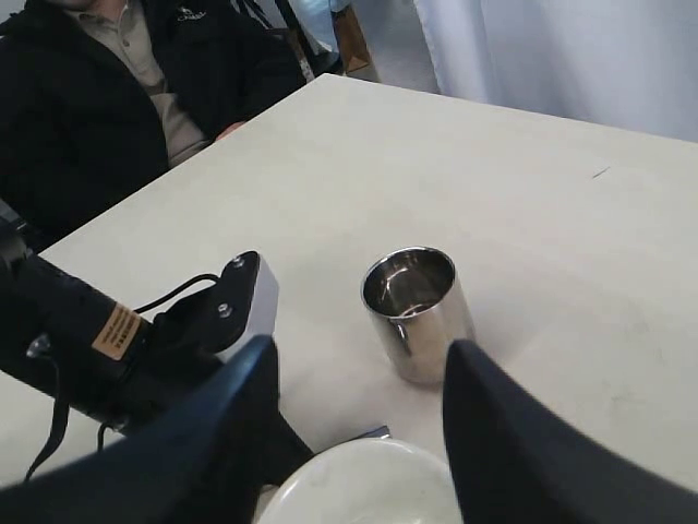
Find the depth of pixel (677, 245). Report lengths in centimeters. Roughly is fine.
Maybe 40 cm.

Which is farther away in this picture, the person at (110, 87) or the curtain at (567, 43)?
The person is the more distant one.

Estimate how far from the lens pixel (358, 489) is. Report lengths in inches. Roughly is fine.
It's roughly 12 in from the lens.

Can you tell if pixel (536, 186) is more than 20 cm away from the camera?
yes

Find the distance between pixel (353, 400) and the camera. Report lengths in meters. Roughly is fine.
Approximately 0.40 m.

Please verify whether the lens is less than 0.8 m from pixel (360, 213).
yes

